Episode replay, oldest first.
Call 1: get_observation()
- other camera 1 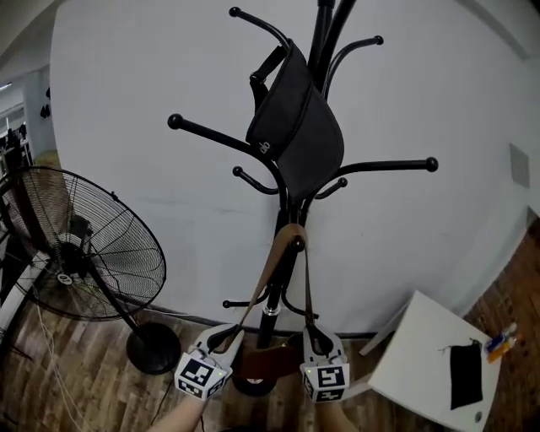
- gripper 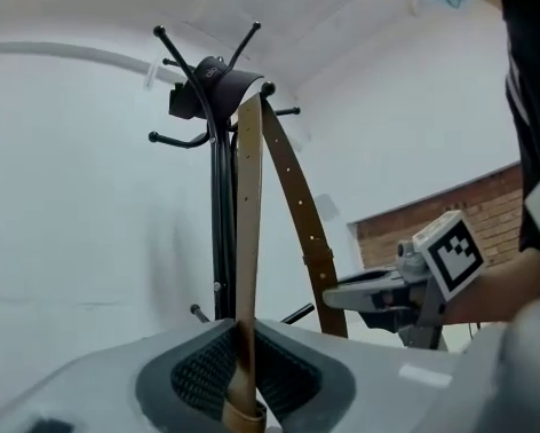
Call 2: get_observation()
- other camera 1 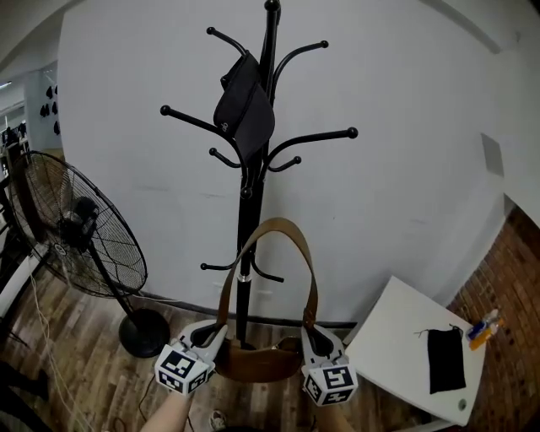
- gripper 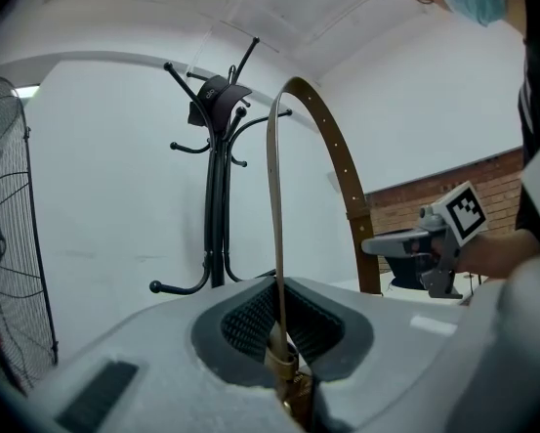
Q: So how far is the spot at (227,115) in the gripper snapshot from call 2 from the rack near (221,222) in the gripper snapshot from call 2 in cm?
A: 25.0
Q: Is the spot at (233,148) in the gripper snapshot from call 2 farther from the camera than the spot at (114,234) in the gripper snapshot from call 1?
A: yep
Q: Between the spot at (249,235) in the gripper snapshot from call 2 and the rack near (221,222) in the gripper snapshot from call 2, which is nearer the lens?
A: rack near (221,222) in the gripper snapshot from call 2
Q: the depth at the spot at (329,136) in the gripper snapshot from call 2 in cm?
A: 22.0
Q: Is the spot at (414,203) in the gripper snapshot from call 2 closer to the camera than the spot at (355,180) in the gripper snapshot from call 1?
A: yep
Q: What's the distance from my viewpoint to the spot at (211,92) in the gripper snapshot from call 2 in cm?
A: 28.2
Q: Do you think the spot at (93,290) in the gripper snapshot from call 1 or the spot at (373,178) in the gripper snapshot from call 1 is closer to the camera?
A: spot at (93,290) in the gripper snapshot from call 1
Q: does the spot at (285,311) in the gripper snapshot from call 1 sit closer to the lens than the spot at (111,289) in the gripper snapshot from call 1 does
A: nope
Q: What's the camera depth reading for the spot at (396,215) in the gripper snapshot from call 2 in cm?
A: 110.0
